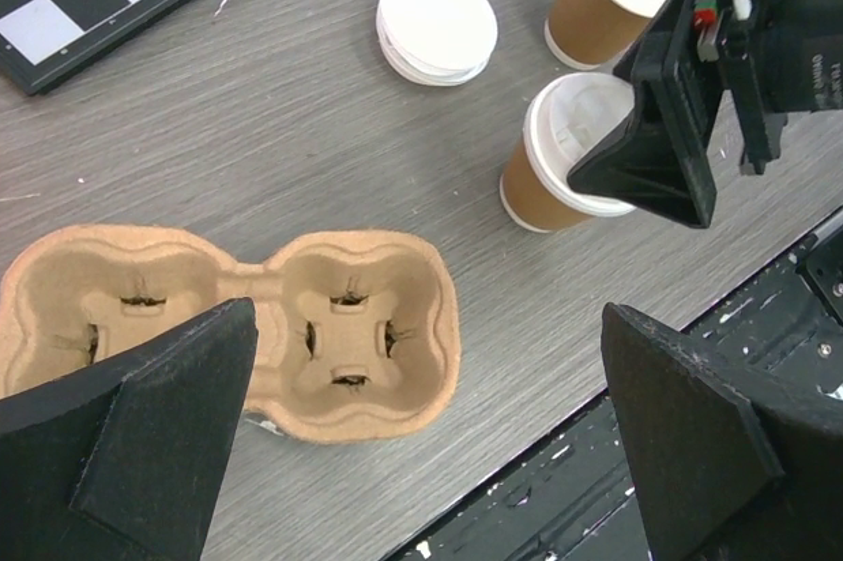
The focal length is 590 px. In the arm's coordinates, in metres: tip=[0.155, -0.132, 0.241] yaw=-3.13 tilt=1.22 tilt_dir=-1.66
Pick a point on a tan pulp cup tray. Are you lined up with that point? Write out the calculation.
Tan pulp cup tray: at (350, 292)
Going straight down, the gripper lands at: (337, 382)
Error right in the image ≈ 0.005 m
Error up in the image ≈ 0.050 m
Image right, in the arm's axes = (cos(yaw), sin(yaw)) = (cos(-3.13), sin(-3.13)) = (-1.000, -0.012)
Image up, in the arm's axes = (-sin(yaw), cos(yaw)) = (0.012, -1.000)
Move = error right × image right + error up × image up = 0.005 × (-1.000, -0.012) + 0.050 × (0.012, -1.000) = (-0.004, -0.050) m
New position = tip + move = (0.155, -0.132) + (-0.004, -0.050) = (0.151, -0.182) m
Length of the move = √((-0.004)² + (-0.050)²) = 0.050 m
Lined up (within 0.02 m)? 0.050 ≥ 0.02, so no
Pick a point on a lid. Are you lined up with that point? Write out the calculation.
Lid: at (435, 8)
Going straight down, the gripper lands at: (337, 382)
Error right in the image ≈ 0.057 m
Error up in the image ≈ 0.269 m
Image right, in the arm's axes = (cos(yaw), sin(yaw)) = (cos(-3.13), sin(-3.13)) = (-1.000, -0.012)
Image up, in the arm's axes = (-sin(yaw), cos(yaw)) = (0.012, -1.000)
Move = error right × image right + error up × image up = 0.057 × (-1.000, -0.012) + 0.269 × (0.012, -1.000) = (-0.054, -0.270) m
New position = tip + move = (0.155, -0.132) + (-0.054, -0.270) = (0.101, -0.402) m
Length of the move = √((-0.054)² + (-0.270)²) = 0.275 m
Lined up (within 0.02 m)? 0.275 ≥ 0.02, so no
